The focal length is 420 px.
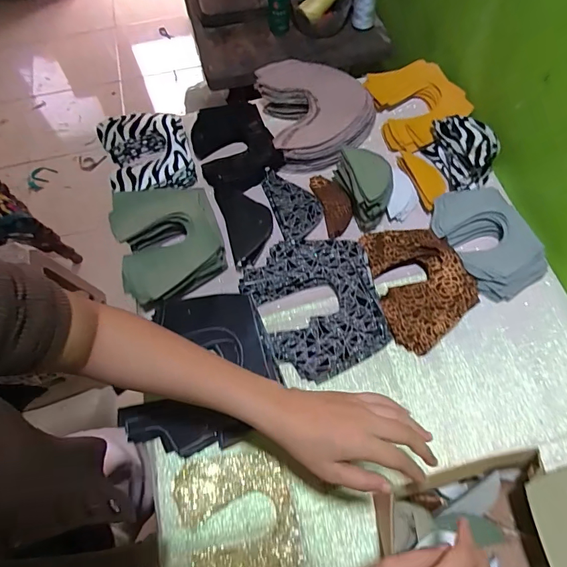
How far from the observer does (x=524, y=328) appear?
1.871 feet

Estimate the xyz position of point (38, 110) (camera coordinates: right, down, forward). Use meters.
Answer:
(-1.063, -0.752, 1.847)

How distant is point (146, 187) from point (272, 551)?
1.771ft

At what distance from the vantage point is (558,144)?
55.4cm

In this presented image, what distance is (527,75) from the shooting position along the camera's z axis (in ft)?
1.897

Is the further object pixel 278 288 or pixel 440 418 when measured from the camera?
pixel 278 288

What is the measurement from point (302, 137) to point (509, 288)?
386 millimetres

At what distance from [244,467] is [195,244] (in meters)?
0.305

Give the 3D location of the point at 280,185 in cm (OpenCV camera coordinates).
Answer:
(-0.5, -15.7, 67.7)

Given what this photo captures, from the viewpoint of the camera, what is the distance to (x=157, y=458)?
518 mm

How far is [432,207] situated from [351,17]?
48.1 cm

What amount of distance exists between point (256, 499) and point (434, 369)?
0.280m

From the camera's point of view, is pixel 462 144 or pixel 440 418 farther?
pixel 462 144

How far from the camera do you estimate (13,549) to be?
0.755ft

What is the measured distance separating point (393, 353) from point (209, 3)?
0.875 m

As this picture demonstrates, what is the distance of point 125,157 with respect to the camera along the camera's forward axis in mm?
722

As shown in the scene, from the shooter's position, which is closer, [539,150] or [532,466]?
[532,466]

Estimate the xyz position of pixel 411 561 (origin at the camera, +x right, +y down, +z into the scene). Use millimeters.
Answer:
(97, 211, 314)

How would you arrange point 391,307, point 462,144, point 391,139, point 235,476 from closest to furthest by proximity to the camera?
1. point 235,476
2. point 391,307
3. point 462,144
4. point 391,139

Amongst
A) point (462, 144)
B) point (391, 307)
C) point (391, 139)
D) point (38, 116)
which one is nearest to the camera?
point (391, 307)

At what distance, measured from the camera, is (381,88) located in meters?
0.770

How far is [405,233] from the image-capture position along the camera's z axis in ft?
2.018

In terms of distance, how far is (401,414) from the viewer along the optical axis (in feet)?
1.249
